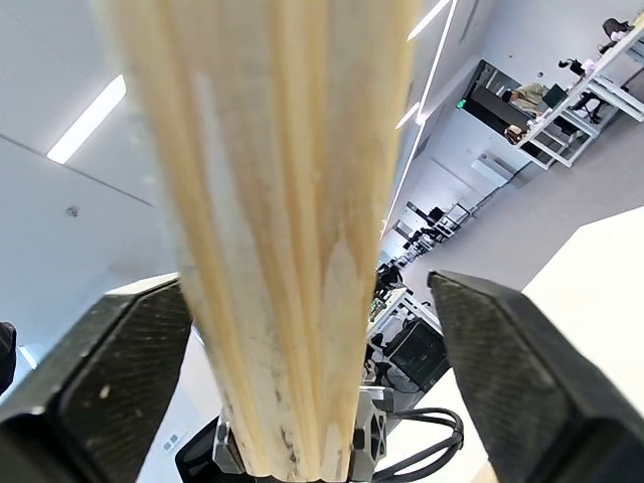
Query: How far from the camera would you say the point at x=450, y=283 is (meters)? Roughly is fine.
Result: Depth: 0.09 m.
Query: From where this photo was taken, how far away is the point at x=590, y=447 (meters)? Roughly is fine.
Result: That's 0.07 m.
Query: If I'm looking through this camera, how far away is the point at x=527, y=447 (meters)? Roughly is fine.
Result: The camera is 0.07 m from the point at x=527, y=447.
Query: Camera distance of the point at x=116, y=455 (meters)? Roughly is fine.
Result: Looks like 0.08 m.
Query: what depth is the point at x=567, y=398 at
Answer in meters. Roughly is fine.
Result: Close to 0.07 m.
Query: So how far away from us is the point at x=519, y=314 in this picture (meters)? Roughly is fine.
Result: It's about 0.07 m away.
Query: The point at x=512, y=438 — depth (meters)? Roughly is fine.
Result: The depth is 0.08 m.
